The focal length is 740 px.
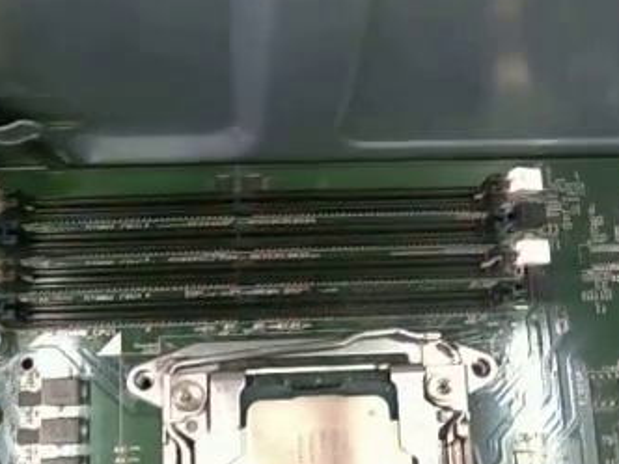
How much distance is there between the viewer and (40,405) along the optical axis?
0.195m

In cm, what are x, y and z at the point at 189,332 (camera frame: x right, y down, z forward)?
(-3.4, 2.8, 20.5)

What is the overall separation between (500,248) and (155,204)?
9.8cm

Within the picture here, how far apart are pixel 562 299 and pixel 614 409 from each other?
3.4 cm

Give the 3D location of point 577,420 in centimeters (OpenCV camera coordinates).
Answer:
(7.6, 5.3, 20.7)

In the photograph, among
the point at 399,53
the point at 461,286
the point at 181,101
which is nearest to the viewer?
the point at 399,53

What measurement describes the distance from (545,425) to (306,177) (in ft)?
0.321

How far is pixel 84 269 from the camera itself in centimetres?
20.4

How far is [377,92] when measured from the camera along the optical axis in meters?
0.188

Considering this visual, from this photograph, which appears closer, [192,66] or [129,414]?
[192,66]

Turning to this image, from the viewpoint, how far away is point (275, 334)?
0.206 m

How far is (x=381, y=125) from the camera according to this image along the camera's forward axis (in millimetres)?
208

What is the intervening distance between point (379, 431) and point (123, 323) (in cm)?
7.6

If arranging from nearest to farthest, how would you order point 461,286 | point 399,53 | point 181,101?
point 399,53
point 181,101
point 461,286

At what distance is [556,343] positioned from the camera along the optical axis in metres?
0.213

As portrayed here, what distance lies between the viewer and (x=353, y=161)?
0.222 metres

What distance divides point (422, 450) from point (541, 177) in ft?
0.266

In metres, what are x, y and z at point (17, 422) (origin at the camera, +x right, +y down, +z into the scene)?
(-0.079, 0.051, 0.194)

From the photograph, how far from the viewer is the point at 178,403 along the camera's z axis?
19.3 centimetres

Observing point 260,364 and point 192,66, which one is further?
point 260,364

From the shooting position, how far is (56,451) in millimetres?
191

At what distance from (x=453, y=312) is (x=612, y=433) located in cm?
5.6

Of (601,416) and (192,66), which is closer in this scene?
(192,66)
